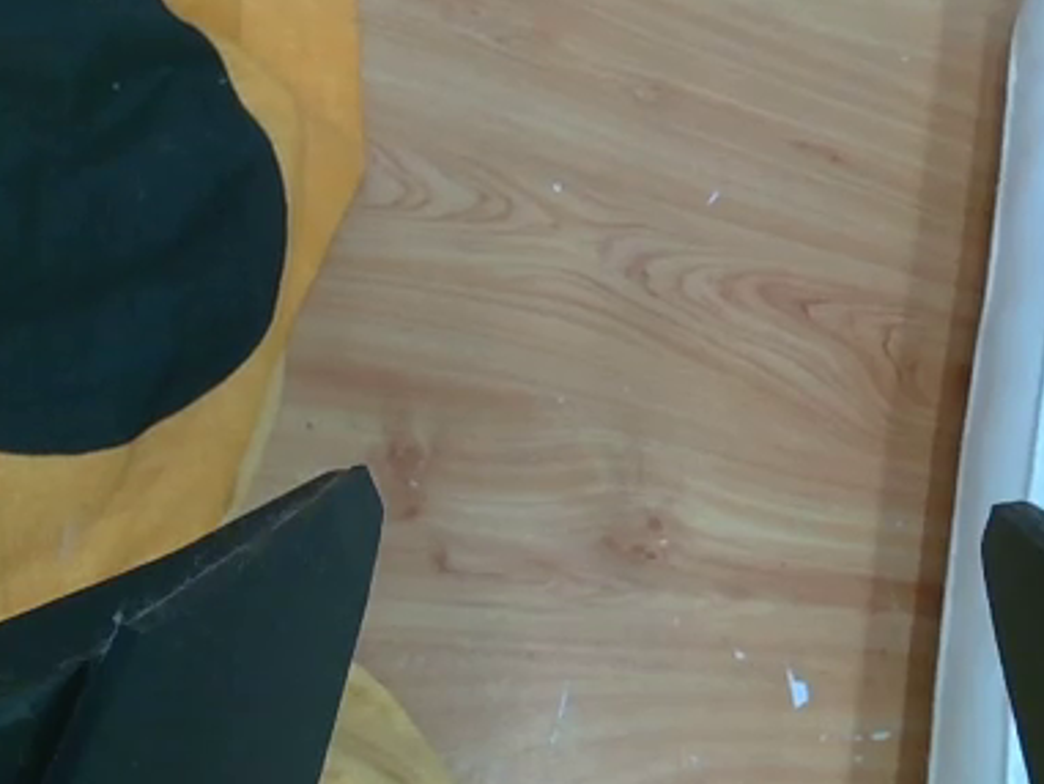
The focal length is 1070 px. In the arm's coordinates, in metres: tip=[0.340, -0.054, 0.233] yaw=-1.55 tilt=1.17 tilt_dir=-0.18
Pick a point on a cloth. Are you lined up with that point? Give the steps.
Cloth: at (78, 67)
Spot straight below the gripper: (387, 580)
Error right in the picture ≈ -0.106 m
Error up in the picture ≈ 0.132 m
Picture right, in the arm's axes = (cos(yaw), sin(yaw)) = (cos(-1.55), sin(-1.55)) = (0.021, -1.000)
Picture up, in the arm's axes = (-sin(yaw), cos(yaw)) = (1.000, 0.021)
Move = error right × picture right + error up × picture up = -0.106 × (0.021, -1.000) + 0.132 × (1.000, 0.021) = (0.130, 0.109) m
Target = tip + move = (0.340, -0.054) + (0.130, 0.109) = (0.470, 0.055) m
Length of the move = √(0.130² + 0.109²) = 0.170 m
Lined up (within 0.02 m)? 0.170 ≥ 0.02, so no
